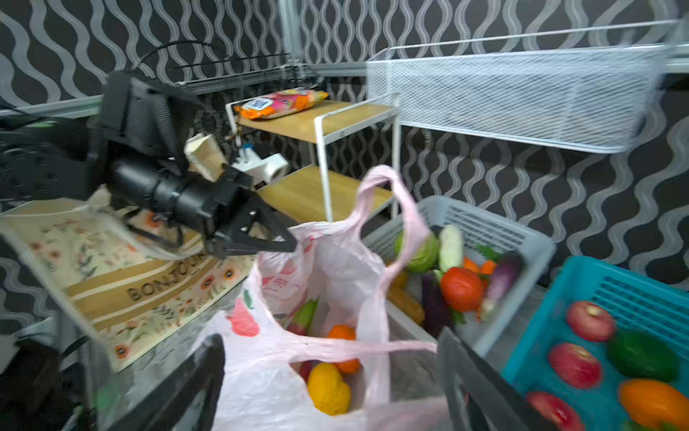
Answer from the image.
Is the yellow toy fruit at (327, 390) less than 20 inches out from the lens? yes
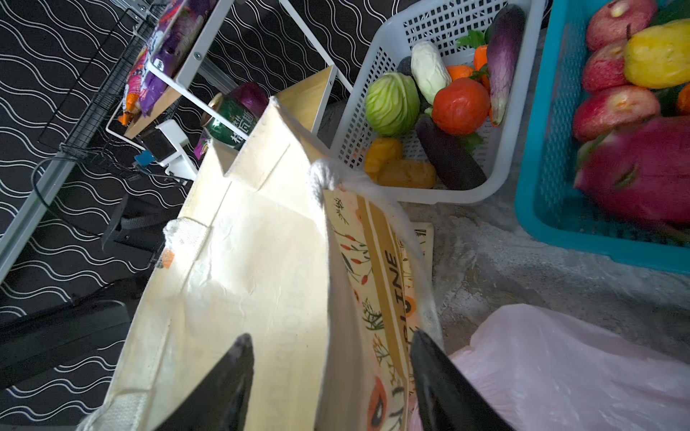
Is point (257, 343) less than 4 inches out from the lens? no
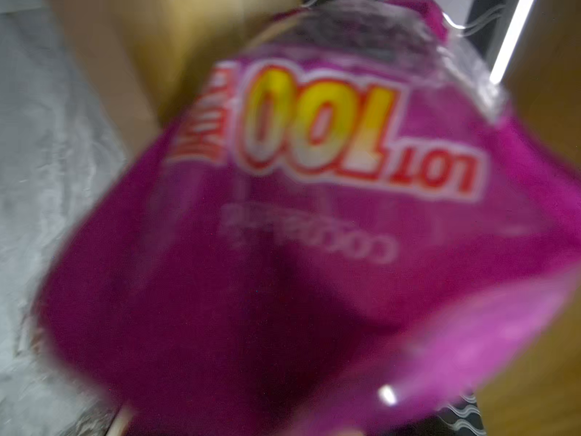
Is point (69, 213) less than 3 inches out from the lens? no
